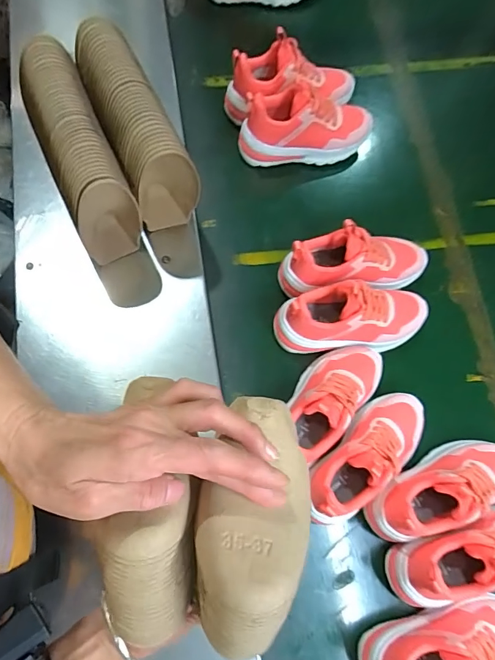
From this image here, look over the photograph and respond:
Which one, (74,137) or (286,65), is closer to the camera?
(74,137)

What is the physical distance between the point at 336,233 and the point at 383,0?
535 mm

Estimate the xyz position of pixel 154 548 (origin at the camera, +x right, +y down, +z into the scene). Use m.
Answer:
(-0.054, 0.127, 0.223)

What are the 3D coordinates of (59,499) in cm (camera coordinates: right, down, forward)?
(-10.0, 9.1, 20.3)

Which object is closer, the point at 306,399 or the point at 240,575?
the point at 240,575

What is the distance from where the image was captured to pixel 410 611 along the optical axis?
494mm

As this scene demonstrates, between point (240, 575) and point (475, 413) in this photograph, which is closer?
point (240, 575)

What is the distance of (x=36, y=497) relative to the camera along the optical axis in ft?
0.69

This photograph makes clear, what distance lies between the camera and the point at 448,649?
16.53 inches

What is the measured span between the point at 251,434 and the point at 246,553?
0.07m

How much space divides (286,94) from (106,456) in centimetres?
63.5

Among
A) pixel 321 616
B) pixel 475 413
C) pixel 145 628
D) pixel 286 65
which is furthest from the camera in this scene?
pixel 286 65

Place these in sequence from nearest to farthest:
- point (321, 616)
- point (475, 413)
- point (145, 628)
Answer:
point (145, 628)
point (321, 616)
point (475, 413)

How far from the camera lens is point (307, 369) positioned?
598mm

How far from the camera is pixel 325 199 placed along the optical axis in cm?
72.6

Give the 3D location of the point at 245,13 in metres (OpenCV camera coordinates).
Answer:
(-0.013, -0.569, 0.870)

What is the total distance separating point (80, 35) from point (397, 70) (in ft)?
1.75

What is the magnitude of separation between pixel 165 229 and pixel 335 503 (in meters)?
0.44

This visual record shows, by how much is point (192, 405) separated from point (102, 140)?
41.2cm

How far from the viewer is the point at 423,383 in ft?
2.04

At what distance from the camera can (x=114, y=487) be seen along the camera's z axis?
0.21 meters

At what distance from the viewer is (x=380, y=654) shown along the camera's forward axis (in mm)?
439

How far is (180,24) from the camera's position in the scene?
822 millimetres
